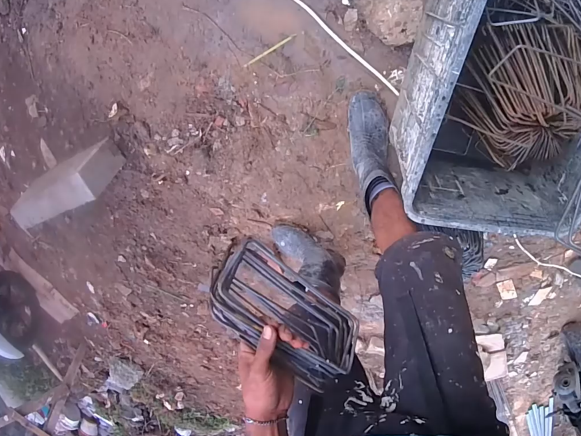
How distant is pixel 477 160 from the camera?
84.4 centimetres

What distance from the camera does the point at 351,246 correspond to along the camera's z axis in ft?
3.799

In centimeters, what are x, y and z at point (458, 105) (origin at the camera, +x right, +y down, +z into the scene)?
(35.8, -24.6, 68.1)

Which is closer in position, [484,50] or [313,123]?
[484,50]

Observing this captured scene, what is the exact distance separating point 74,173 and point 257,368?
0.813m

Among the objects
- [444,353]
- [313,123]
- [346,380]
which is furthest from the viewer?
[313,123]

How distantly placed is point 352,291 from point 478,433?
969 mm

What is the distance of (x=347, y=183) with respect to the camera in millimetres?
1008

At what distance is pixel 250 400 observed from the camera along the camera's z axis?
372 millimetres

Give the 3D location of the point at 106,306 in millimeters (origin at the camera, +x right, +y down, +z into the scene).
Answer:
(-1092, 511, 1804)

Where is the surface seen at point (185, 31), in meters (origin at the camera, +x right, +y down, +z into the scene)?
(-0.298, -0.457, 0.796)

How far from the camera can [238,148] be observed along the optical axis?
3.412 feet

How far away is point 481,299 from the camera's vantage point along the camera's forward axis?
1317 millimetres

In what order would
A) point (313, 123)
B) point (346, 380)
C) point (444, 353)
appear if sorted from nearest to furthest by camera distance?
1. point (444, 353)
2. point (346, 380)
3. point (313, 123)

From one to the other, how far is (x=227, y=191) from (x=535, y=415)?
3.395 meters

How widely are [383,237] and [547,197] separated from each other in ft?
1.456

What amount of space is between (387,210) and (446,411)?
41.9 cm

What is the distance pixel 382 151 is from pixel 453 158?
0.615ft

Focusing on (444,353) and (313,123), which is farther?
(313,123)

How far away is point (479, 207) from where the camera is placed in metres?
0.652

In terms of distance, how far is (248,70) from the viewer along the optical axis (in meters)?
0.845

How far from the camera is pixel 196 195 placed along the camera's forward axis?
1139 mm
